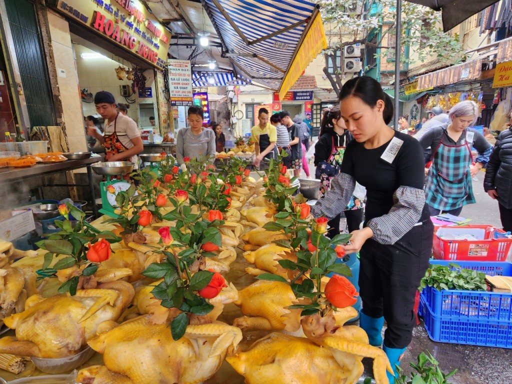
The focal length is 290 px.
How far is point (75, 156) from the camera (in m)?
3.801
